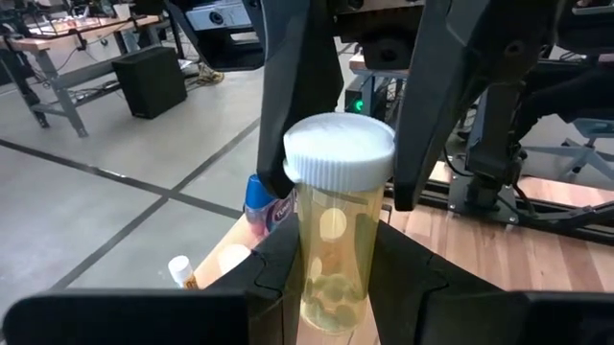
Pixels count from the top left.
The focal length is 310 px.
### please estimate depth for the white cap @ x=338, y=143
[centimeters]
8 centimeters

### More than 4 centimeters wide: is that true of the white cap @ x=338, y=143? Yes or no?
no

